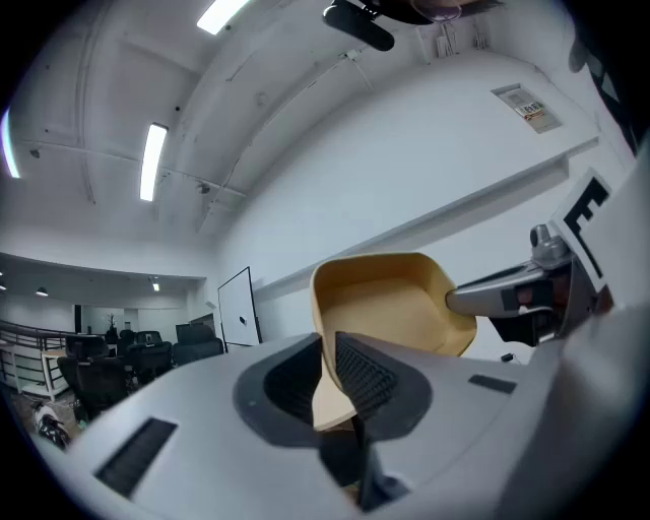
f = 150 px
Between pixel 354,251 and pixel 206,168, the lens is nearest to pixel 354,251.
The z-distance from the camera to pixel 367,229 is 1.07 m.
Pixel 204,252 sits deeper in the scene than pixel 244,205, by 0.53 m.
